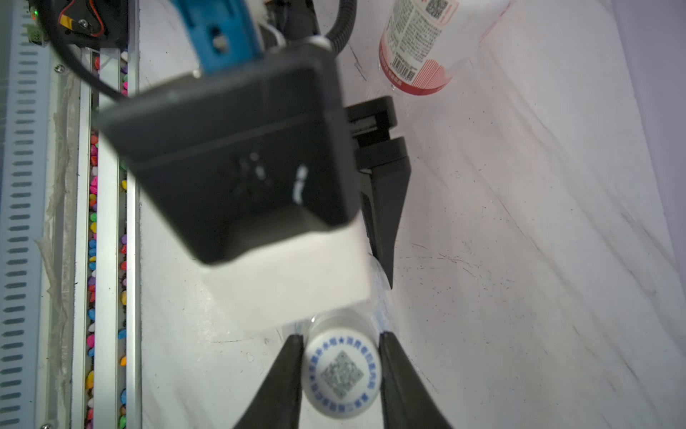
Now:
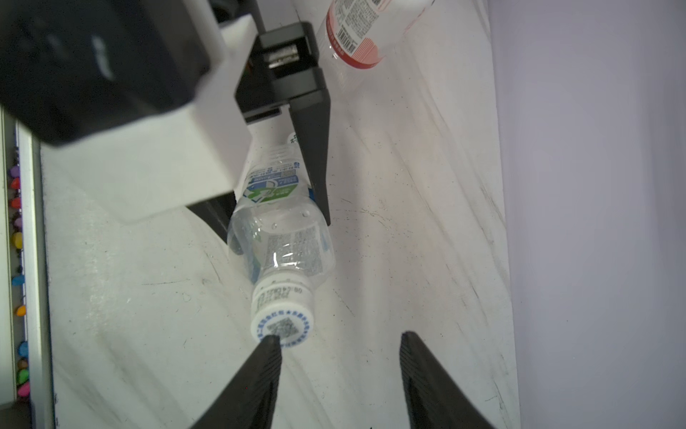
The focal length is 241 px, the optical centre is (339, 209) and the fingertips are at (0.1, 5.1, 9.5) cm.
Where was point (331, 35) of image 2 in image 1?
[385, 66]
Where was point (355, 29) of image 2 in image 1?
[412, 53]
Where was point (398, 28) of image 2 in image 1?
[471, 39]
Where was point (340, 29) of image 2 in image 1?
[395, 57]
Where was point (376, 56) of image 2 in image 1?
[443, 77]
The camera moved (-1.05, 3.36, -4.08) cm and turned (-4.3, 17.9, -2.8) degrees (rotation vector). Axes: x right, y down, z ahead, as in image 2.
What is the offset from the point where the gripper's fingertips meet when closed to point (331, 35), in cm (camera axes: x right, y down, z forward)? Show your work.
Same point in image 1: (385, 66)
Lens distortion: small
With the camera's turn undone = (385, 66) rotated by (4.3, -17.9, 2.8) degrees = (317, 43)
Shift in x = 317 − 331 = -14 px
Pixels from centre = 317 − 339 = -22 px
Depth = (focal length × move right − pixels from centre × move ahead) ÷ shift = (241 × (-1.05) − (-22) × (-4.08)) ÷ (-14) = (-253.05 − 89.76) ÷ (-14) = -342.81 ÷ (-14) = 24.5 cm
Right of the camera ≈ -0.8 cm
Down from the camera ≈ -16.5 cm
Offset = (right, down, depth) − fingertips = (-0.8, -16.5, 24.5) − (0.1, 5.1, 9.5) = (-0.9, -21.6, 15.0) cm
Between the fingers? no
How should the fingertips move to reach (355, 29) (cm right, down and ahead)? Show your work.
Same point in image 1: (412, 53)
Lens distortion: small
With the camera's turn undone = (412, 53) rotated by (4.3, -17.9, 2.8) degrees = (344, 37)
Shift in x = 344 − 355 = -11 px
Pixels from centre = 344 − 339 = 5 px
Depth = (focal length × move right − pixels from centre × move ahead) ÷ shift = (241 × (-1.05) − 5 × (-4.08)) ÷ (-11) = (-253.05 − (-20.4)) ÷ (-11) = -232.65 ÷ (-11) = 21.2 cm
Right of the camera ≈ 1.4 cm
Down from the camera ≈ -14.8 cm
Offset = (right, down, depth) − fingertips = (1.4, -14.8, 21.2) − (0.1, 5.1, 9.5) = (1.3, -19.9, 11.7) cm
Between the fingers? no
